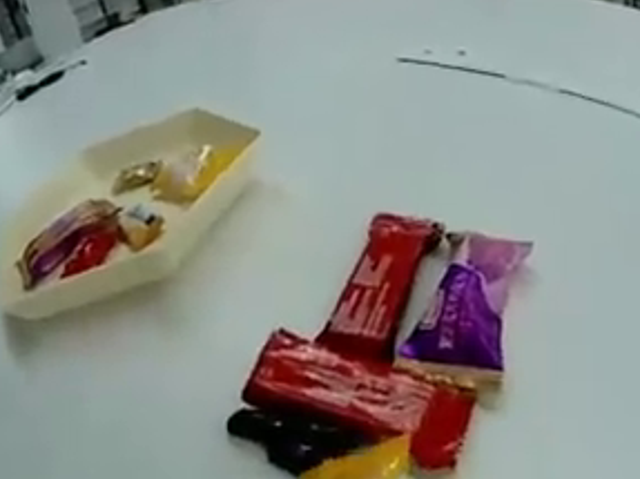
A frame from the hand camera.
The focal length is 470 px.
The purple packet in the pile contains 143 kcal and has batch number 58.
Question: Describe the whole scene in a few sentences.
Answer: A pale, angular tray holding several small wrapped items sits on a white surface. Nearby is a loose pile of shiny packets in red, purple and yellow, along with something black and glossy. Some dark, unclear items are visible in the background at the top left.

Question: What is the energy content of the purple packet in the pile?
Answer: 143 kcal

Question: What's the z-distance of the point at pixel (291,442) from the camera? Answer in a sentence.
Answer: In camera coordinates, the point at pixel (291,442) has a depth of 0.154 m.

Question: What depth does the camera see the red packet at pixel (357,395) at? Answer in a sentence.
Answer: The camera is separated from the red packet at pixel (357,395) by 0.158 m.

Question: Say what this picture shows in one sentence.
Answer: Colourful wrapped snacks lie on a white table, some in a pale tray and others in a loose pile.

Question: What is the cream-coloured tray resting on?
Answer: A white table

